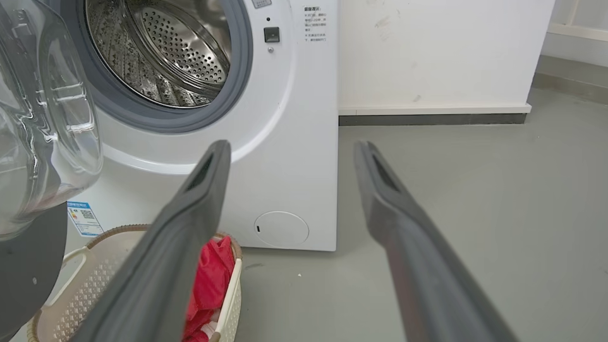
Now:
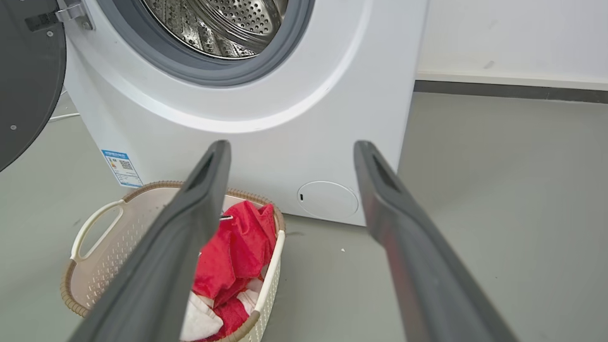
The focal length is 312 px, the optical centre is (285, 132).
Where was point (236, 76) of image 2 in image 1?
[191, 123]
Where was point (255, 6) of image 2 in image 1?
[208, 59]
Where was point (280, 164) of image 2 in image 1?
[236, 199]
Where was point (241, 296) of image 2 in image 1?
[204, 327]
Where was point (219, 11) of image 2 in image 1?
[175, 64]
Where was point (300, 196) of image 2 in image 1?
[257, 228]
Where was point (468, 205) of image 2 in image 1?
hidden
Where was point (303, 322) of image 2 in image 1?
out of view
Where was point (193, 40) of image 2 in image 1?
[151, 92]
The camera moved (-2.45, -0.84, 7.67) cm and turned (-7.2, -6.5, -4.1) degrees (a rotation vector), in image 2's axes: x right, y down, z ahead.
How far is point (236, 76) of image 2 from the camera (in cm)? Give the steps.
Same point in image 1: (191, 123)
Lens distortion: small
With the camera's turn undone = (191, 123) rotated by (7.2, 6.5, 4.1) degrees = (230, 79)
Shift in x = 230 - 236 = -6 px, too small to triangulate
Depth ≈ 49.5 cm
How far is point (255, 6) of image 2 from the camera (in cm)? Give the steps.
Same point in image 1: (208, 59)
Lens distortion: small
With the camera's turn undone = (208, 59) rotated by (7.2, 6.5, 4.1) degrees = (249, 14)
Shift in y = 14 - 6 = 8 px, too small to triangulate
Depth ≈ 80.1 cm
